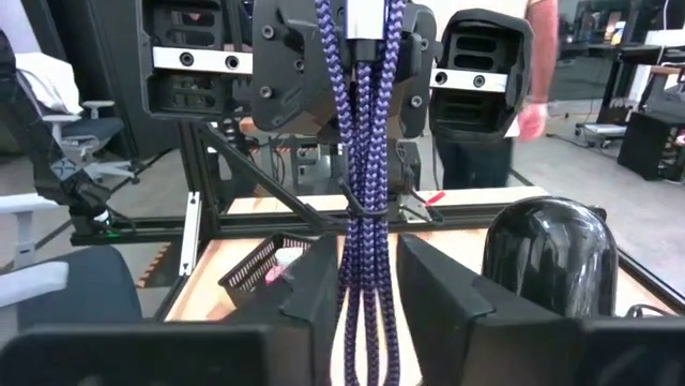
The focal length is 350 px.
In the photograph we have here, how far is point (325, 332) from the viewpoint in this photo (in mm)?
70

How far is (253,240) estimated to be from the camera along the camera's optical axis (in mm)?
697

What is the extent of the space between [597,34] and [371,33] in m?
5.692

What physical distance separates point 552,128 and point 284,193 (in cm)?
464.9

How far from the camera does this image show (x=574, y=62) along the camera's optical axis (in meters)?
4.591

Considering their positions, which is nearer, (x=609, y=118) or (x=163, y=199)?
(x=163, y=199)

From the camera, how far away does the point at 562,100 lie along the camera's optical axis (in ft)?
15.732

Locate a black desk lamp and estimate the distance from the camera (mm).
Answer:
(546, 252), 153 mm

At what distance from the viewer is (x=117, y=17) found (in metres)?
3.034

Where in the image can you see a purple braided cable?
(364, 161)

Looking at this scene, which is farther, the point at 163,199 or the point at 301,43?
the point at 163,199

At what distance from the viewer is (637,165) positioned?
3.027 meters

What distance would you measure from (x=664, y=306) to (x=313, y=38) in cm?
63.6

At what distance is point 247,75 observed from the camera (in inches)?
6.62

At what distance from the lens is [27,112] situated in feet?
1.949

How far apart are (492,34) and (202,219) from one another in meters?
0.633

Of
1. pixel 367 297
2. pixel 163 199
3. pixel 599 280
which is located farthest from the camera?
pixel 163 199

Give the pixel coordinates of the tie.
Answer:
(364, 209)

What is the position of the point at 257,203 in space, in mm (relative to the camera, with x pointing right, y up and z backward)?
(-204, -30, -835)

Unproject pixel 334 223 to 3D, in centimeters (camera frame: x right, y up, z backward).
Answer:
(-1.7, -6.5, -69.8)
